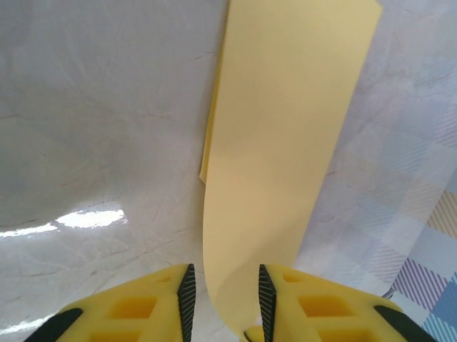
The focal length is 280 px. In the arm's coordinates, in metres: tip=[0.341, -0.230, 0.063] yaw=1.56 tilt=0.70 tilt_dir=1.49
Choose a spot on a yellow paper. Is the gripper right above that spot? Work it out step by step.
Yellow paper: at (294, 53)
Where the gripper would land: (160, 215)
Error right in the picture ≈ 0.077 m
Error up in the picture ≈ 0.061 m
Picture right, in the arm's axes = (cos(yaw), sin(yaw)) = (cos(1.56), sin(1.56)) = (0.011, 1.000)
Picture up, in the arm's axes = (-sin(yaw), cos(yaw)) = (-1.000, 0.011)
Move = error right × picture right + error up × picture up = 0.077 × (0.011, 1.000) + 0.061 × (-1.000, 0.011) = (-0.060, 0.078) m
Goal = tip + move = (0.341, -0.230) + (-0.060, 0.078) = (0.281, -0.152) m
Length of the move = √((-0.060)² + 0.078²) = 0.098 m
Lined up (within 0.02 m)? 0.098 ≥ 0.02, so no
